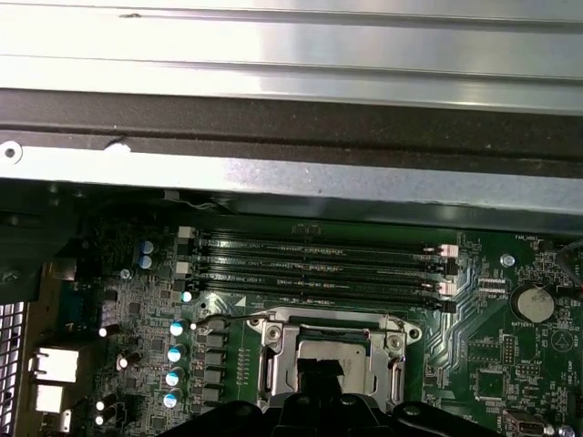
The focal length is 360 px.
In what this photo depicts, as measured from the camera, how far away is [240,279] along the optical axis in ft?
0.714

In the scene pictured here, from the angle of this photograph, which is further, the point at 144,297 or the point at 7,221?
the point at 144,297

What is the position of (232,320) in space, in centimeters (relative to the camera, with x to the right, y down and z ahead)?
(-3.5, 5.9, 21.6)

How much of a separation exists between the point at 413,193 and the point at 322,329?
0.513ft

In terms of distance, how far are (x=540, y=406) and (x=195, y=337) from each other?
0.204 m

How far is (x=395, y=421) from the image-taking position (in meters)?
0.098

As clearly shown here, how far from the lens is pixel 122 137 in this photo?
0.073 meters

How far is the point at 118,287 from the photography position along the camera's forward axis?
22.2cm

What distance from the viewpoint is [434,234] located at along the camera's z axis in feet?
0.698

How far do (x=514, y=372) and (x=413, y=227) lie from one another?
0.102m

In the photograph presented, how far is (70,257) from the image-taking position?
201mm

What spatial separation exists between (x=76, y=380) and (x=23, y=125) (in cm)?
16.9

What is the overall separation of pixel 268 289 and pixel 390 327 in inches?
2.94

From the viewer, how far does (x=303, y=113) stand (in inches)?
2.74

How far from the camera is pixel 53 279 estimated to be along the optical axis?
0.666ft

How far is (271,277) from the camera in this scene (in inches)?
8.52

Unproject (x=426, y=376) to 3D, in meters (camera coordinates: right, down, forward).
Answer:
(0.079, 0.089, 0.208)

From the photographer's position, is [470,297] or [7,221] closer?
[7,221]

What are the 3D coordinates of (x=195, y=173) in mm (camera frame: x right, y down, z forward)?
(-19, -10, 72)

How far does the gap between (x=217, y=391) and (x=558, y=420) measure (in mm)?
195
